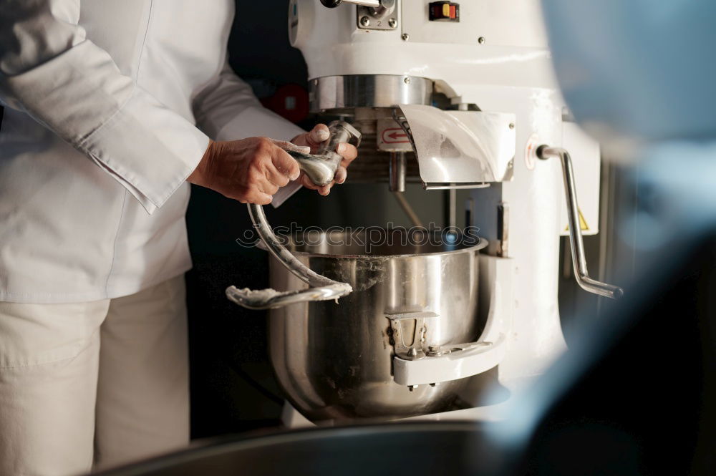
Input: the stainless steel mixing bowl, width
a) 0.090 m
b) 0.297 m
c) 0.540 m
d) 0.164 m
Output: b) 0.297 m
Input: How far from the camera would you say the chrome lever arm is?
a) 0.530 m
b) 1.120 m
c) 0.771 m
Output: b) 1.120 m
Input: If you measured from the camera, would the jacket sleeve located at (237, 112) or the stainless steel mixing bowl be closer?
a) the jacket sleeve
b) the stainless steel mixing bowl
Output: b) the stainless steel mixing bowl
